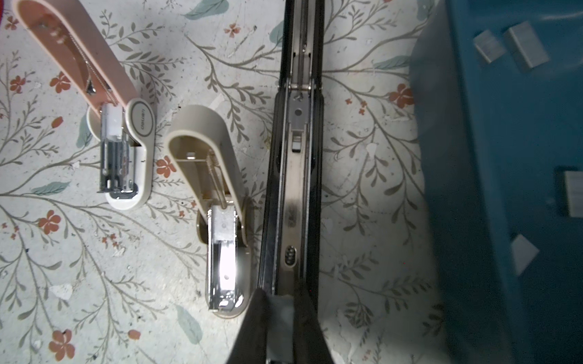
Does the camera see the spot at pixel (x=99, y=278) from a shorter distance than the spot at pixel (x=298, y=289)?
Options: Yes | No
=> No
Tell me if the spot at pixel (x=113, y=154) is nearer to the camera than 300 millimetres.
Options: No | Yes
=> Yes
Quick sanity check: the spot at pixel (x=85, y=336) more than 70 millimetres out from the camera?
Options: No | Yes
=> Yes
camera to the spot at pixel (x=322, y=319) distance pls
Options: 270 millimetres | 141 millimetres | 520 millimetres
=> 141 millimetres
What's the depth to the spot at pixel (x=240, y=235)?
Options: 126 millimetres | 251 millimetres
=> 126 millimetres
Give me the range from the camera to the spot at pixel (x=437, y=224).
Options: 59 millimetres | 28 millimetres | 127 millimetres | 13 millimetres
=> 127 millimetres
